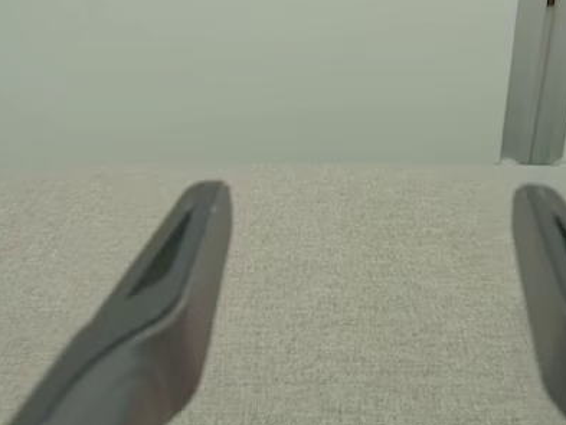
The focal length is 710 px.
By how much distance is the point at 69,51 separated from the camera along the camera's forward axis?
80.5 centimetres

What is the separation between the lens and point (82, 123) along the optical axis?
2.779 feet

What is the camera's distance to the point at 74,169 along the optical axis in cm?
54.4

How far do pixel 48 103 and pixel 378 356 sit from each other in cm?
63.6

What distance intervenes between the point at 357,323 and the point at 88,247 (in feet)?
0.57

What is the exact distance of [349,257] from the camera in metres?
0.40

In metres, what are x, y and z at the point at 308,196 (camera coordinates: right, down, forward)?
(0.019, -0.011, 0.470)

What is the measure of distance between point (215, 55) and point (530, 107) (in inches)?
14.55

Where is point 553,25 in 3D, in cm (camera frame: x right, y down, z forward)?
(30.3, -20.9, 75.0)

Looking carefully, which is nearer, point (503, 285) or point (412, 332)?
point (412, 332)

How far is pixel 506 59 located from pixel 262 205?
441 mm

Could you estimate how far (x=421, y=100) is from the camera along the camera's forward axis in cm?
80.1

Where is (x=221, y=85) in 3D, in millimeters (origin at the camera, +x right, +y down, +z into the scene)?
(-69, -147, 812)

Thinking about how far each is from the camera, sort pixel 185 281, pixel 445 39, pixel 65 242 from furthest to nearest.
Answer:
pixel 445 39 → pixel 65 242 → pixel 185 281

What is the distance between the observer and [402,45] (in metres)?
0.77

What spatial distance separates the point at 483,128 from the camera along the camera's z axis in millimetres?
811

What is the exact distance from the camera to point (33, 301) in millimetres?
379

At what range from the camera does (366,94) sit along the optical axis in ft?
2.63

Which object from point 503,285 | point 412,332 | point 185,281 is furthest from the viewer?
point 503,285

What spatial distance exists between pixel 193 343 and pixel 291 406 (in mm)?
223

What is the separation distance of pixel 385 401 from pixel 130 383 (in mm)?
240

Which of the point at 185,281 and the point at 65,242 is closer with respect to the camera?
the point at 185,281
